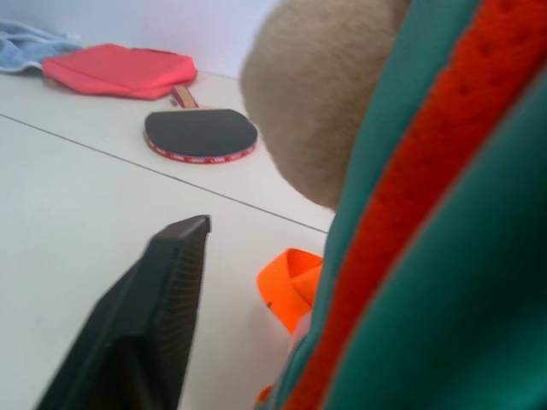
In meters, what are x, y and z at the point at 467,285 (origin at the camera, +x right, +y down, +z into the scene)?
(0.029, 0.012, 0.050)

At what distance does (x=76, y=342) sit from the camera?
0.198 feet

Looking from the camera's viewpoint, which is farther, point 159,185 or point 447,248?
point 159,185

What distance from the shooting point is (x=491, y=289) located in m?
0.048

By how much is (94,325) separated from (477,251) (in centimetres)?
6.5

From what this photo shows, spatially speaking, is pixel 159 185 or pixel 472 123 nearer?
pixel 472 123

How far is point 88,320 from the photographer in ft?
0.204

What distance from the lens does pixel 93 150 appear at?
0.354 meters

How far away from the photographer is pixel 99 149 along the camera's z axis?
35.8 cm

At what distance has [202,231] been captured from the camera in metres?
0.092

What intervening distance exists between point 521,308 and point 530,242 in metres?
0.011

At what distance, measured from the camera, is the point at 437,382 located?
0.172 feet

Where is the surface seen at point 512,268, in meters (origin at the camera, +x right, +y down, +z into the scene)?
(0.033, 0.009, 0.046)

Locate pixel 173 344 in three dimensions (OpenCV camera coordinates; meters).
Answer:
(-0.019, 0.028, 0.067)

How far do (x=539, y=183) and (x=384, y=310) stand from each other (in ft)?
0.104

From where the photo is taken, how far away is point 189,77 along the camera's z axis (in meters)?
0.533

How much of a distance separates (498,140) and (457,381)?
37 mm

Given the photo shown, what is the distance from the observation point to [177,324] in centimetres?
6.9

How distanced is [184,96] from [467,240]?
0.471 metres

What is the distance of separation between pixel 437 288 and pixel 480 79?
0.037 meters

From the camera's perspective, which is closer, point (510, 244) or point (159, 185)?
point (510, 244)
